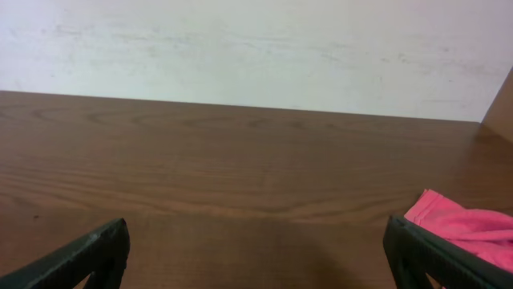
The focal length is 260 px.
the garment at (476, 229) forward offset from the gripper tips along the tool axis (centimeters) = 16.3
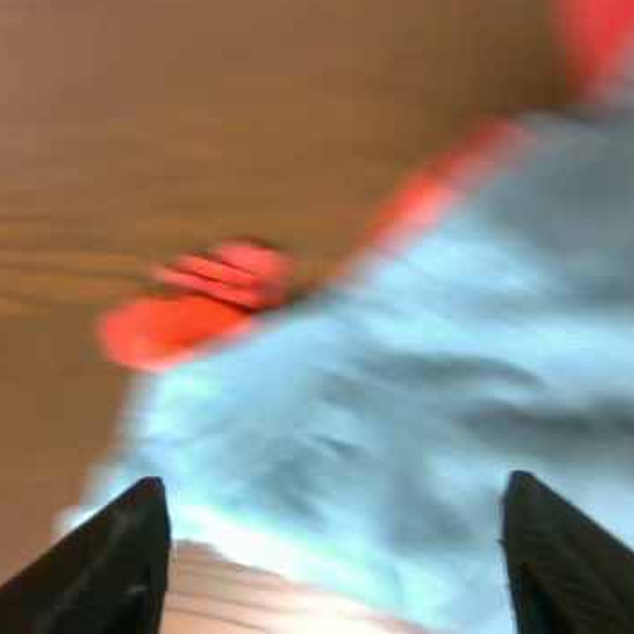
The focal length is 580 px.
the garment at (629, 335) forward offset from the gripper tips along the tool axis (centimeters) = 15.5
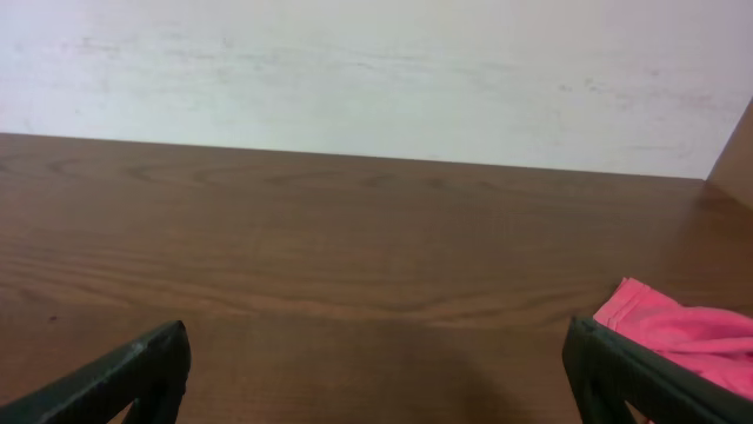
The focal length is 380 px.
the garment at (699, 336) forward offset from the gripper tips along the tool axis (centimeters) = 16.3
